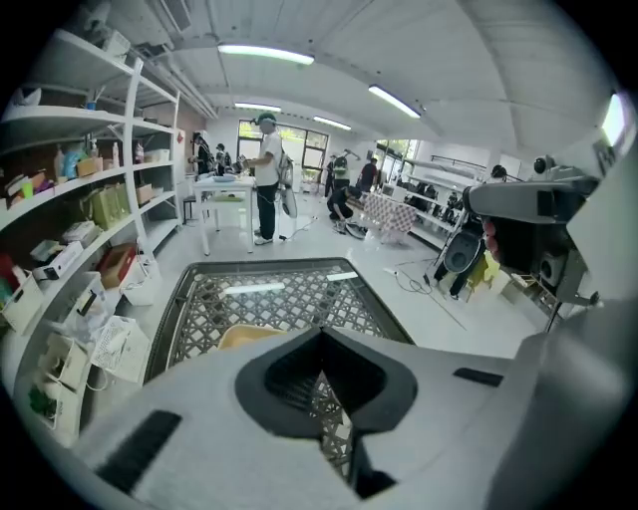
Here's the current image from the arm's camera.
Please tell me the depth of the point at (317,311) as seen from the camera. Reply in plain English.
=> It's 41 centimeters away.
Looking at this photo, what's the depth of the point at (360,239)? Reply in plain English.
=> 272 centimeters.
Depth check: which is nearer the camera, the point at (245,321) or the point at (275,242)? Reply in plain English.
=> The point at (245,321) is closer to the camera.
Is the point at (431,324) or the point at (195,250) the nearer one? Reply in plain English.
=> The point at (431,324) sits closer.
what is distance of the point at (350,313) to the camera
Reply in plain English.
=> 42 centimeters from the camera.
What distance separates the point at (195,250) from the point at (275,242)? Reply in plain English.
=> About 104 centimeters apart.
